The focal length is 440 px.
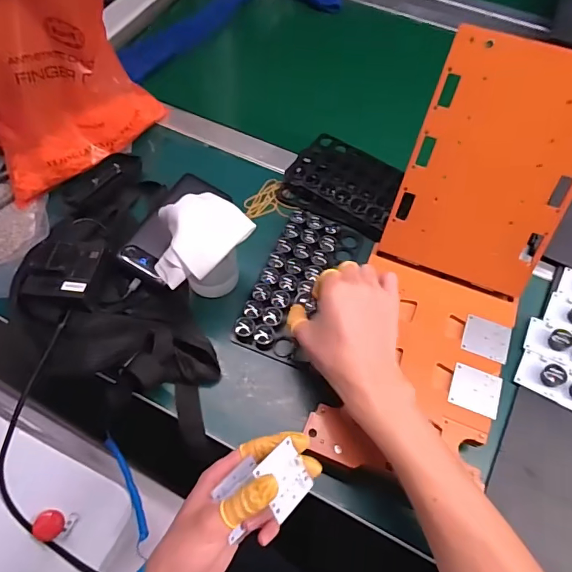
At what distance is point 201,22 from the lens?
32.10 inches

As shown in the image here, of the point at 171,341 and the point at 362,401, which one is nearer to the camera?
the point at 362,401

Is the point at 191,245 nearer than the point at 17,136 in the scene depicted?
Yes

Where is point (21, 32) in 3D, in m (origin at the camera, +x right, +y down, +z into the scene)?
(-0.288, -0.276, 0.484)

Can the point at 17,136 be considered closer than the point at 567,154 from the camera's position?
No

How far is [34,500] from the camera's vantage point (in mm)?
467

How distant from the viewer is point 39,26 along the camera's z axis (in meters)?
0.48

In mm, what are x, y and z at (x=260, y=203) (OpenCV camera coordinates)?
(-33, -109, 588)

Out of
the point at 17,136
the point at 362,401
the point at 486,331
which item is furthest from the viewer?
the point at 17,136

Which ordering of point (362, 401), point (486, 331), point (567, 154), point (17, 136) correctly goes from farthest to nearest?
point (17, 136)
point (486, 331)
point (567, 154)
point (362, 401)

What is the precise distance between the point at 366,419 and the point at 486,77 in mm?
333

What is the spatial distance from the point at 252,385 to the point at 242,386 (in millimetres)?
11

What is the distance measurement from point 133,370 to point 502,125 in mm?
429

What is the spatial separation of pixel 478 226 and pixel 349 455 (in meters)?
0.27

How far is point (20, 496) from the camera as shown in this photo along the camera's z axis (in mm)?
456

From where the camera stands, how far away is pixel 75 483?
1.625 feet

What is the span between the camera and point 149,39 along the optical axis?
0.78 metres

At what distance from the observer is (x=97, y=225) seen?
0.55m

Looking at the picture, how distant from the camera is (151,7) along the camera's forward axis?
819mm

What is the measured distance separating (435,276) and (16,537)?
523 millimetres

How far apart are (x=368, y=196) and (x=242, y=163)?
0.614 ft

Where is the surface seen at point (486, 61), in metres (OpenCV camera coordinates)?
(0.187, -0.209, 0.415)

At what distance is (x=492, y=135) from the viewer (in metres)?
0.44
